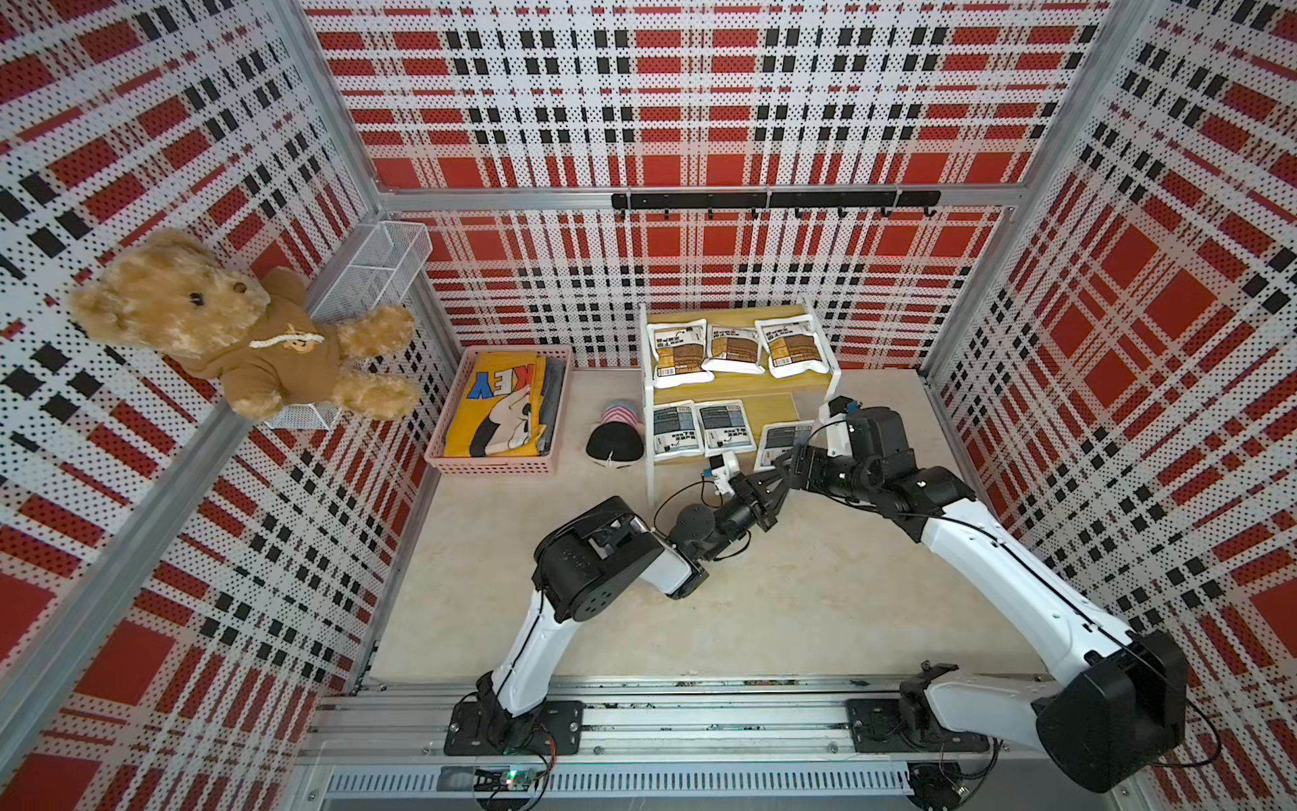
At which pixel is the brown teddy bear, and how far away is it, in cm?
(164, 290), 48.8 cm
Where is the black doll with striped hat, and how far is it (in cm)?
(616, 443), 99.9 cm
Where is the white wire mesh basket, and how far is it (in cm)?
(383, 267), 79.3 cm
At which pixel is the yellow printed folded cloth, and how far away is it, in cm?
(498, 411), 106.3 cm
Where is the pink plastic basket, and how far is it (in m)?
(500, 413), 1.063 m
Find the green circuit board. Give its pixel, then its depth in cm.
(486, 778), 73.2 cm
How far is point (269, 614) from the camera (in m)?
0.681
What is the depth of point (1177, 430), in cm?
66.3
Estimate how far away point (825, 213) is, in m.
0.972
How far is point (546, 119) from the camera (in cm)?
82.6
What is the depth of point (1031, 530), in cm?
93.7
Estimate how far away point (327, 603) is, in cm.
79.6
